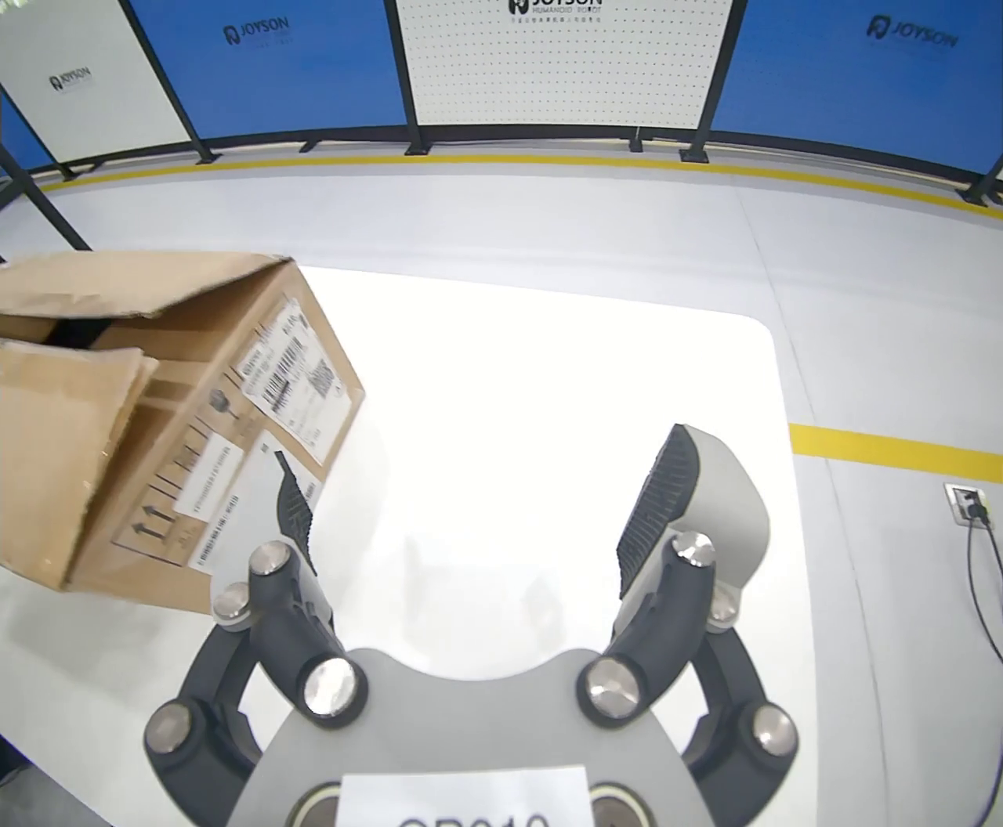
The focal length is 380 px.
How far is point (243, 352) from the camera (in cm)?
24.2
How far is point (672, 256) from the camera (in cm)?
149.8
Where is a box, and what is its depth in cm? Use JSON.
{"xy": [161, 386], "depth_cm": 21.6}
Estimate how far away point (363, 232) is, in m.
1.734
